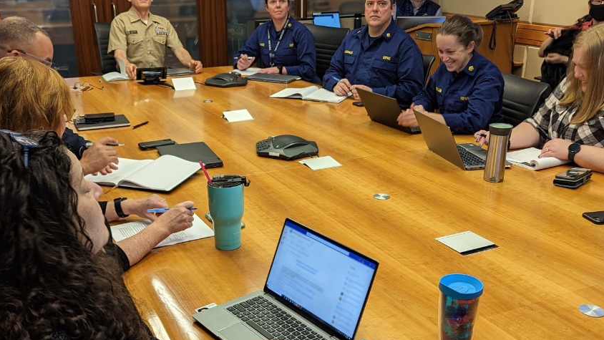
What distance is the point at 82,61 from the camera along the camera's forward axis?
5672 millimetres

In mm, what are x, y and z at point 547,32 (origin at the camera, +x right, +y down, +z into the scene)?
(2228, -1250, 5212)

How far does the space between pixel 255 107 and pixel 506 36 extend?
10.7 ft

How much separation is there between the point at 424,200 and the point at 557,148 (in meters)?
0.72

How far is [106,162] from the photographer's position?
85.3 inches

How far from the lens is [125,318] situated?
0.95 m

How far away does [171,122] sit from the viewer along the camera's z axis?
300cm

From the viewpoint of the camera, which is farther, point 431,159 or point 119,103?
point 119,103

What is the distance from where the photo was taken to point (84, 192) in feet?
3.77

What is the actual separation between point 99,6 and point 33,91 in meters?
4.15

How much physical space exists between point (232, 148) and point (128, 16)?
9.13 feet

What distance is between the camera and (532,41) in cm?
544

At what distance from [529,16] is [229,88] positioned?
3320 mm

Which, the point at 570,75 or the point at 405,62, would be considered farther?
the point at 405,62

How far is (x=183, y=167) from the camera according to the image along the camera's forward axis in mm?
2261

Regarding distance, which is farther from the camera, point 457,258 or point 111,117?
point 111,117

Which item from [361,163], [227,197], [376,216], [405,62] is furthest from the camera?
[405,62]

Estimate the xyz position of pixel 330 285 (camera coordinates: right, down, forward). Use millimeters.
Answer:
(59, 242, 1220)

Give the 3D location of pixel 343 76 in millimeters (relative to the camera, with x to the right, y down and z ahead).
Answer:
(290, -657, 4053)

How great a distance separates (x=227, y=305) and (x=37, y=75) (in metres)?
0.99

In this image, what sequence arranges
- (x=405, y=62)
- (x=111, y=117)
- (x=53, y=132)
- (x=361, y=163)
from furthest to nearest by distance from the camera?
(x=405, y=62) → (x=111, y=117) → (x=361, y=163) → (x=53, y=132)

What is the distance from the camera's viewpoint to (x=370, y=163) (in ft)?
7.85

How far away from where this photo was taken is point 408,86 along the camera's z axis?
3.69 metres
